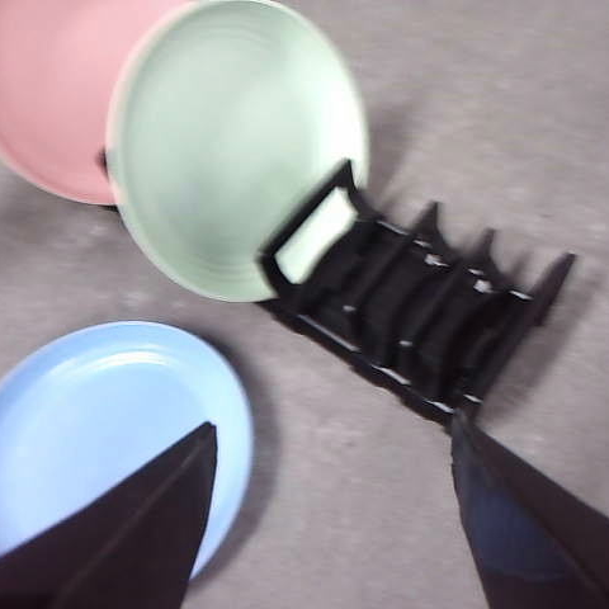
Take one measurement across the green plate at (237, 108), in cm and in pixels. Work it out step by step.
Physical size ≈ 19.5 cm
Opposite edges: (142, 248), (318, 31)
Apparent size = √((318 - 142)² + (248 - 31)²) = 279 px
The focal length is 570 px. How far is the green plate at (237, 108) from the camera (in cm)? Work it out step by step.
Distance = focal length · physical size / apparent size = 570 · 19.5 / 279 = 39.8 cm
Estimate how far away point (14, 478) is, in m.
0.38
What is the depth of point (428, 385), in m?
0.38
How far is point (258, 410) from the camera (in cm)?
40.7
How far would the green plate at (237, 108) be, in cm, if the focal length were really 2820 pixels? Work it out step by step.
Distance = focal length · physical size / apparent size = 2820 · 19.5 / 279 = 197.1 cm
